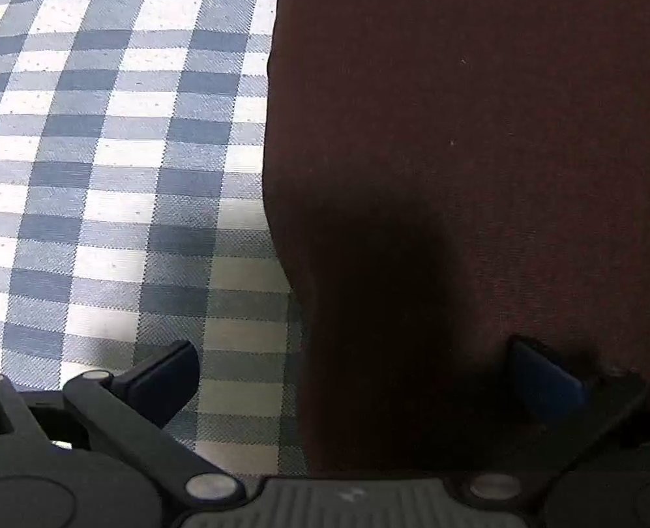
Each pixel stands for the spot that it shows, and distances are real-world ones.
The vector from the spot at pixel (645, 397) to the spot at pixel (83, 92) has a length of 24.6 cm.
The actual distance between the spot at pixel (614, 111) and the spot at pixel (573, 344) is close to 9.7 cm.
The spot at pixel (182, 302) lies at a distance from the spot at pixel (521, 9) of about 18.9 cm.
